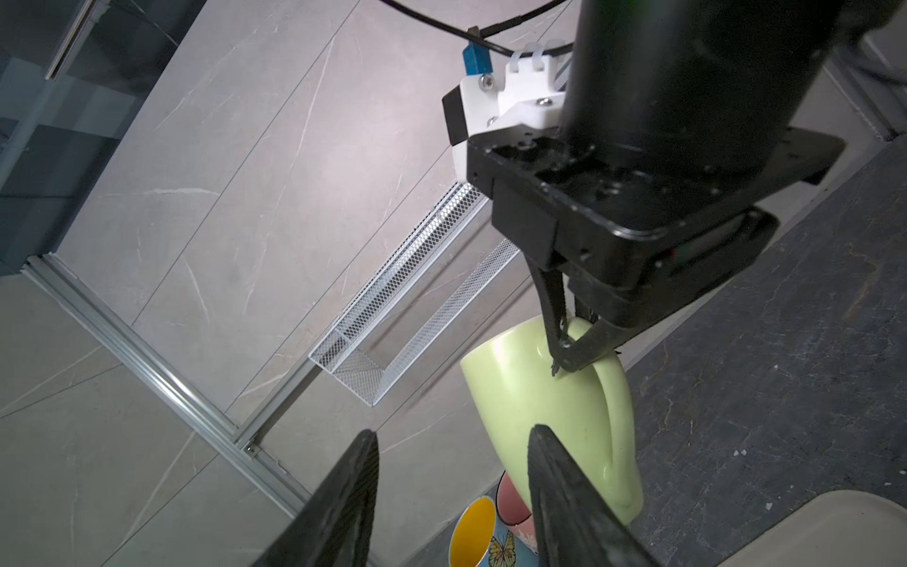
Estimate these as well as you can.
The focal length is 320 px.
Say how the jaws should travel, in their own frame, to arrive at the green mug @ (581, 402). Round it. It's 6 cm to the right, 4 cm down and 5 cm forward in the gripper's frame.
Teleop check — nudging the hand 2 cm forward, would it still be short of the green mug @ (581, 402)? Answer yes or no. Yes
